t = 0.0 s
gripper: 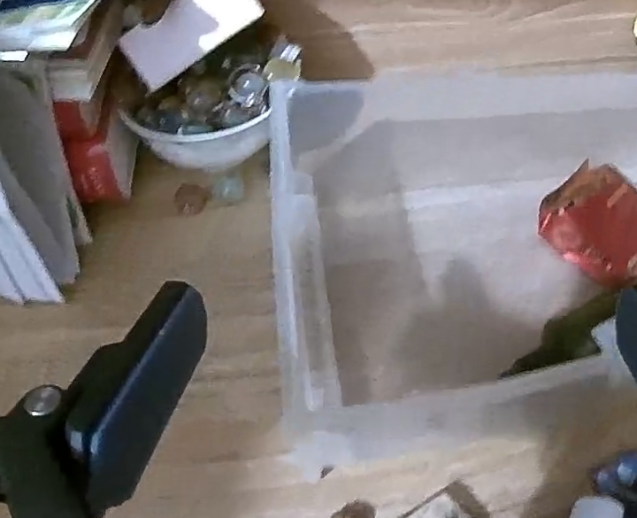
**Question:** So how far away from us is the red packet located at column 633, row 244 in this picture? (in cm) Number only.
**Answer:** 24.8

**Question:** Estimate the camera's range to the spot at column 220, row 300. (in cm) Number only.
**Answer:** 26.9

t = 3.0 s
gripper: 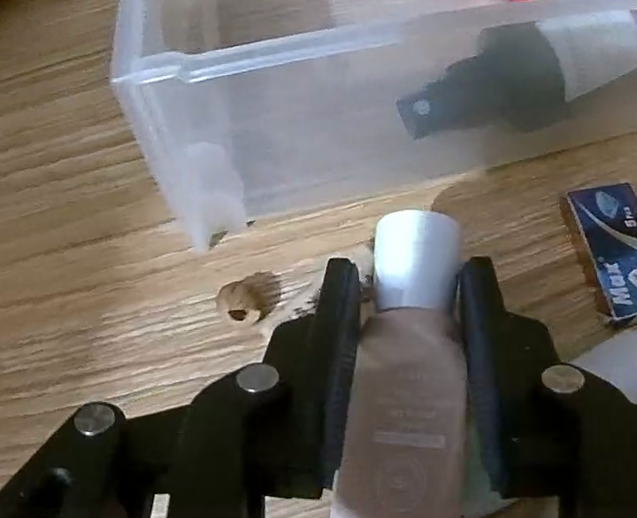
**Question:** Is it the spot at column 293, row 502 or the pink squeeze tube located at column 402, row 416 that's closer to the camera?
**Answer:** pink squeeze tube located at column 402, row 416

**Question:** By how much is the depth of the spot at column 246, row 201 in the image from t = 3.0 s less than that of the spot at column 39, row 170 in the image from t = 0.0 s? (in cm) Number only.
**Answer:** 7.5

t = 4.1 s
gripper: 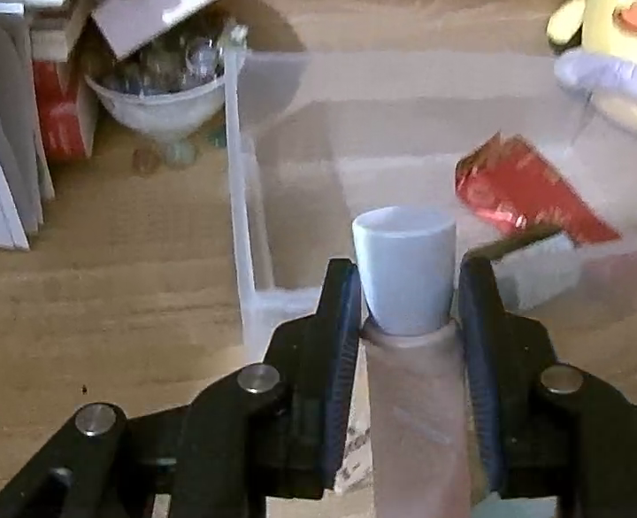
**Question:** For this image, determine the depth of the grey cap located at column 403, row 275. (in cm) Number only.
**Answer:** 11.4

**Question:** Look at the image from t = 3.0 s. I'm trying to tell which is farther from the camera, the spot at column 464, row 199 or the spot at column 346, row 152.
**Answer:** spot at column 464, row 199

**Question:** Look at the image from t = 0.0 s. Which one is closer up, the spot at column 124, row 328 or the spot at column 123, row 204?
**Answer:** spot at column 124, row 328

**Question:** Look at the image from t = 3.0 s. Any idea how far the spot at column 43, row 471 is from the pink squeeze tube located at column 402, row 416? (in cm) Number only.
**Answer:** 6.9

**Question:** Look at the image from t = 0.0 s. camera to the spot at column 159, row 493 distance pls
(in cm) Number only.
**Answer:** 21.1

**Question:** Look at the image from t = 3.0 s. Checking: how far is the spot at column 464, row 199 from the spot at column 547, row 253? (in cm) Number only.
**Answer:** 3.3

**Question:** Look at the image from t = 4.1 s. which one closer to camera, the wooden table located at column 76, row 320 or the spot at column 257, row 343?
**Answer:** spot at column 257, row 343

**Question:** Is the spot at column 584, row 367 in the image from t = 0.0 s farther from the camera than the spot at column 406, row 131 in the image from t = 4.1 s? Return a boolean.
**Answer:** False

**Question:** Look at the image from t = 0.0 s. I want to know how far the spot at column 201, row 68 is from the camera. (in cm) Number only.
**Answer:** 28.2

